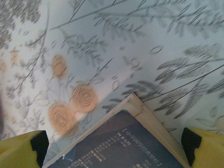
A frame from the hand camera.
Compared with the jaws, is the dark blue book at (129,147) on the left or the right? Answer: Easy: right.
